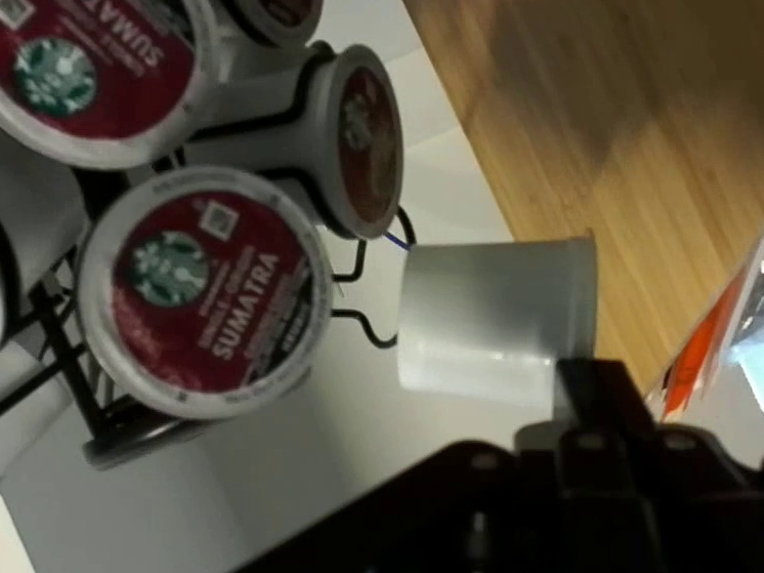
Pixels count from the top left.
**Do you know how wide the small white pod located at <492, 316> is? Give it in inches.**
1.9 in.

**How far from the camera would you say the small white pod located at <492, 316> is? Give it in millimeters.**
177 mm.

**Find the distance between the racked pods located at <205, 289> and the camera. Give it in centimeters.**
15.1 cm.

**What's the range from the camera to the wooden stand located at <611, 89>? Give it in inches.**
10.3 in.

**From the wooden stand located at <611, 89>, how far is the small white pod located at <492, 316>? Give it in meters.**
0.126 m.

